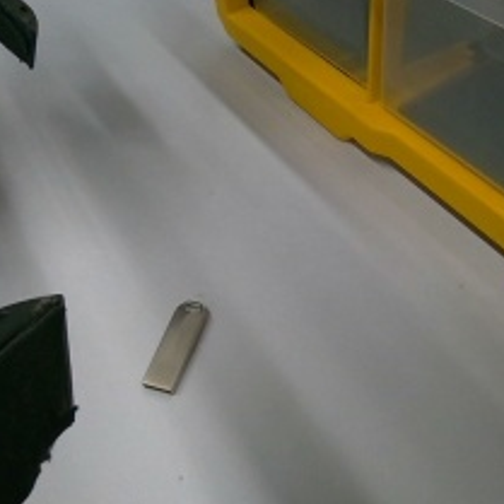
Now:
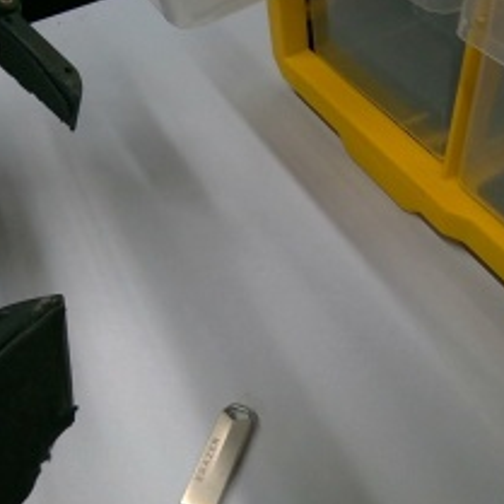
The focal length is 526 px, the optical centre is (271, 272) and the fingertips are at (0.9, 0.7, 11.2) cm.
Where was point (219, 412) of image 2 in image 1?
[174, 309]
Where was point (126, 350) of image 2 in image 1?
[89, 269]
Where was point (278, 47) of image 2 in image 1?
[221, 5]
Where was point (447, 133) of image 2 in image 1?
[369, 62]
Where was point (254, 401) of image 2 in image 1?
[206, 299]
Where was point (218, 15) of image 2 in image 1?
out of view
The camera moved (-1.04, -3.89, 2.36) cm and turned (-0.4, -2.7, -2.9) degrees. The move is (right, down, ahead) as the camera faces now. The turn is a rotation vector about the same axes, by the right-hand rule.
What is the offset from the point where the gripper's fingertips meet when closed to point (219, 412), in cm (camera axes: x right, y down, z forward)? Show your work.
Same point in image 1: (174, 309)
Lens distortion: small
With the camera's turn undone = (174, 309) rotated by (0.4, 2.7, 2.9) degrees = (198, 301)
Disparity in y = 301 - 412 = -111 px
Pixels from centre = 301 - 272 = 29 px
Depth = (focal length · move down - pixels from centre · move ahead) / disparity = (526 · (-3.89) - 29 · 2.36) / (-111) = (-2046.14 - 68.44) / (-111) = -2114.58 / (-111) = 19.1 cm
Right of the camera = (x - centre x) · depth / focal length = (219 - 271) · 19.1 / 526 = -1.9 cm
Down from the camera = (y - centre y) · depth / focal length = (412 - 272) · 19.1 / 526 = 5.1 cm
From the fingertips = (right, down, depth) - fingertips = (-1.9, 5.1, 19.1) - (0.9, 0.7, 11.2) = (-2.8, 4.4, 7.9) cm
Between the fingers? no
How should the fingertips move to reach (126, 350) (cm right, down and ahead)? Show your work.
Same point in image 1: (89, 269)
Lens distortion: small
With the camera's turn undone = (89, 269) rotated by (0.4, 2.7, 2.9) degrees = (117, 257)
Disparity in y = 257 - 350 = -93 px
Pixels from centre = 257 - 272 = -15 px
Depth = (focal length · move down - pixels from centre · move ahead) / disparity = (526 · (-3.89) - (-15) · 2.36) / (-93) = (-2046.14 - (-35.4)) / (-93) = -2010.74 / (-93) = 21.6 cm
Right of the camera = (x - centre x) · depth / focal length = (126 - 271) · 21.6 / 526 = -6.0 cm
Down from the camera = (y - centre y) · depth / focal length = (350 - 272) · 21.6 / 526 = 3.2 cm
From the fingertips = (right, down, depth) - fingertips = (-6.0, 3.2, 21.6) - (0.9, 0.7, 11.2) = (-6.9, 2.5, 10.4) cm
Between the fingers? no
